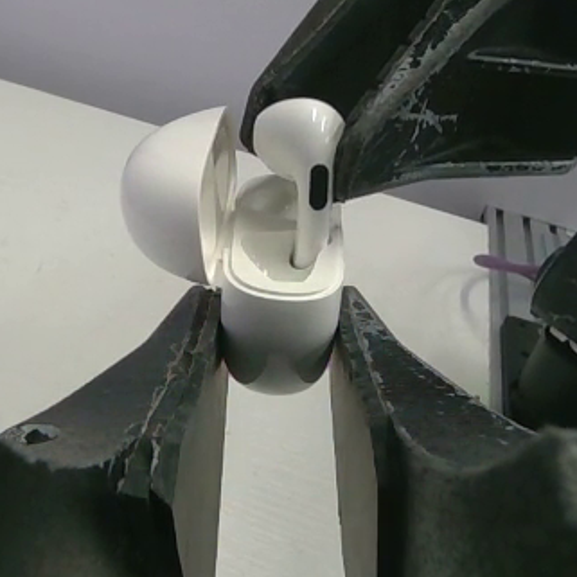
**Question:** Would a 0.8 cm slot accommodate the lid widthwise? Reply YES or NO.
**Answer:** NO

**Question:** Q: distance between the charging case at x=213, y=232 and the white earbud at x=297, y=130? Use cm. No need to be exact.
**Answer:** 2

